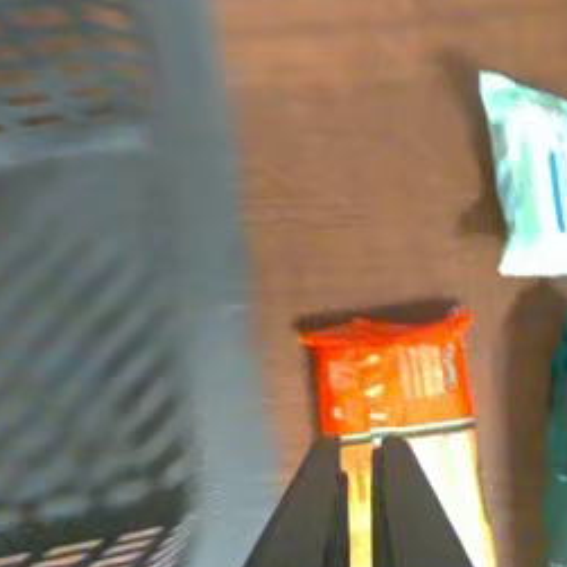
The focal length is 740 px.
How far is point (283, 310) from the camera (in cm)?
44.9
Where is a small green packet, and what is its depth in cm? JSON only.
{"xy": [547, 190], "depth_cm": 42.9}
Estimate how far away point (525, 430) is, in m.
0.43
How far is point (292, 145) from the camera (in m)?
0.48
